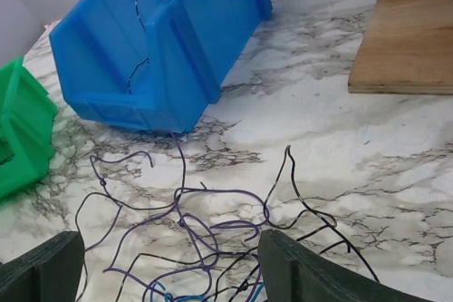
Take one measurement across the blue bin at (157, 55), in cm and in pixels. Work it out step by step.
True size ≈ 19.8 cm
Edge pixels: (53, 53), (240, 53)
Apparent size = 240 − 53 = 187 px
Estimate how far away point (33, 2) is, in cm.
74.4
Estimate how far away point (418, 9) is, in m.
0.303
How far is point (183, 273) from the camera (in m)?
0.274
